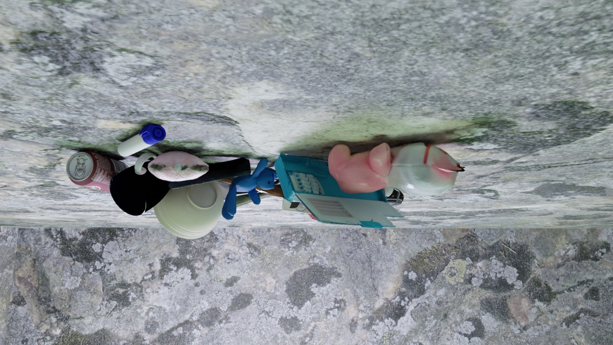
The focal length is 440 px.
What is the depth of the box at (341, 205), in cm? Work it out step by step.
Opposite edges: (274, 168), (394, 226)
Physical span across the line of sight ≈ 24.1 cm
Span in pixels = √((394 − 274)² + (226 − 168)²) = 133 px
Depth = focal length × physical span / span in pixels = 440 × 24.1 / 133 = 79.7 cm
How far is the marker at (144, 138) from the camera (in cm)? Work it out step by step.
Opposite edges: (117, 151), (163, 127)
Physical span across the line of sight ≈ 7.8 cm
Span in pixels = √((163 − 117)² + (151 − 127)²) = 52 px
Depth = focal length × physical span / span in pixels = 440 × 7.8 / 52 = 66.0 cm
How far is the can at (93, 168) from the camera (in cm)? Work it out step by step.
Opposite edges: (66, 171), (127, 166)
Physical span across the line of sight ≈ 11.2 cm
Span in pixels = √((127 − 66)² + (171 − 166)²) = 61 px
Depth = focal length × physical span / span in pixels = 440 × 11.2 / 61 = 80.8 cm
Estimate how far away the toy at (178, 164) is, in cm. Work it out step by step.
Opposite edges: (147, 167), (208, 165)
Physical span across the line of sight ≈ 10.6 cm
Span in pixels = √((208 − 147)² + (167 − 165)²) = 61 px
Depth = focal length × physical span / span in pixels = 440 × 10.6 / 61 = 76.5 cm
